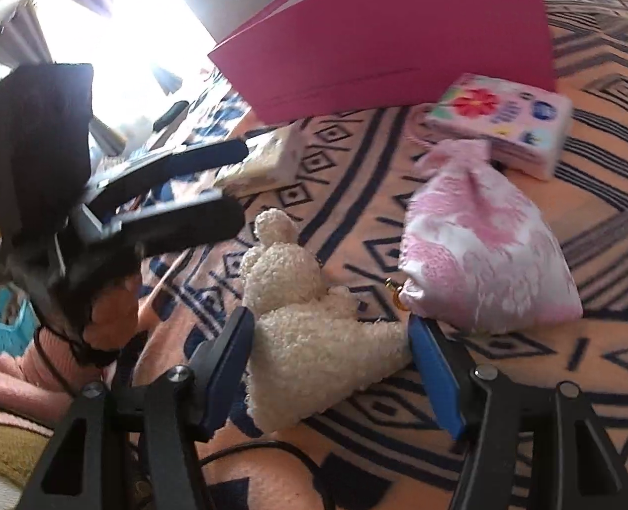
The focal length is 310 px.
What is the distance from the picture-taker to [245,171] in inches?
9.00

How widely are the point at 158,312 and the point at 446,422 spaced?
0.232 meters

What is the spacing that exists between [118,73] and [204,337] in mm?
2598

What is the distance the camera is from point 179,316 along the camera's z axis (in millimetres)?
214

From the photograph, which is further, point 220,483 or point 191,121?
point 191,121

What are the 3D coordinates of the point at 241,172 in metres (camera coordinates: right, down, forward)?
(-0.058, -0.064, 0.231)

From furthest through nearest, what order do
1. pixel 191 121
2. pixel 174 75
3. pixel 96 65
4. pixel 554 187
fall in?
pixel 174 75 > pixel 96 65 > pixel 191 121 > pixel 554 187

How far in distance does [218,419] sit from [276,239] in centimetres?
9.8

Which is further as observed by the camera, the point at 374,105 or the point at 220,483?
the point at 374,105

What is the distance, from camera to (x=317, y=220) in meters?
0.192

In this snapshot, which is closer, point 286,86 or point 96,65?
point 286,86

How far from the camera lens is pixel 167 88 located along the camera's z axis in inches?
80.74

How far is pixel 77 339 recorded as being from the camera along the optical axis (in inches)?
6.23

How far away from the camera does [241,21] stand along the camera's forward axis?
205.5 cm

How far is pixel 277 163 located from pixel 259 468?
7.54 inches

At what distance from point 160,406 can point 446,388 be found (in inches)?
2.99

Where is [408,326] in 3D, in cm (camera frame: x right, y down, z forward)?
(3.5, 2.7, 11.0)

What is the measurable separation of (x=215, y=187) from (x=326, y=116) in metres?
0.117

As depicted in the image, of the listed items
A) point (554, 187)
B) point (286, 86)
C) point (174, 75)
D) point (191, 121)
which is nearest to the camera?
point (554, 187)

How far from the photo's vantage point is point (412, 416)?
0.103 m

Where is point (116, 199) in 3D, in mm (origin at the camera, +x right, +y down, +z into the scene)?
(-120, -32, 155)

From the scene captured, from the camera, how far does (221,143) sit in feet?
0.605

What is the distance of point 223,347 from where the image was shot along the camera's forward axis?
3.55 inches
